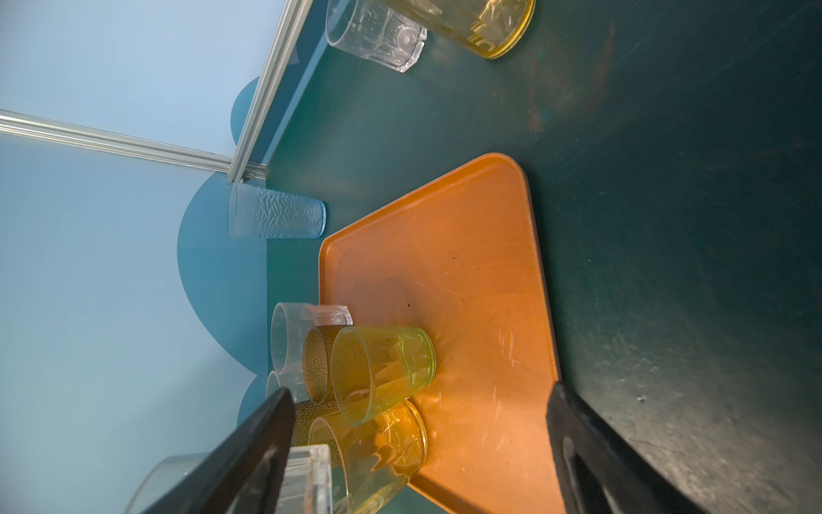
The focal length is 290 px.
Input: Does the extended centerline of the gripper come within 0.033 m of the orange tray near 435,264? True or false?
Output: False
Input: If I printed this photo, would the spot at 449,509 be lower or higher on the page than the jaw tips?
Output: Lower
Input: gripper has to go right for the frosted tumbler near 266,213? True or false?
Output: False
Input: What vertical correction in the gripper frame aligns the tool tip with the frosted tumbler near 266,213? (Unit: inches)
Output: Down by 3.3 in
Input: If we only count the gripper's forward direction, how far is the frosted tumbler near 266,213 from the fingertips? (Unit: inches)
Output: 13.9 in
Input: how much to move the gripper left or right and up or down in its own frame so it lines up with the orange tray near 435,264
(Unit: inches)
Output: Right by 1.0 in, down by 2.6 in
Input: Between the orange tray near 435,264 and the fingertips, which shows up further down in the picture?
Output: The fingertips
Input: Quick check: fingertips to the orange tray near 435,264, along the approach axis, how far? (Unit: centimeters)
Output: 18.4 cm
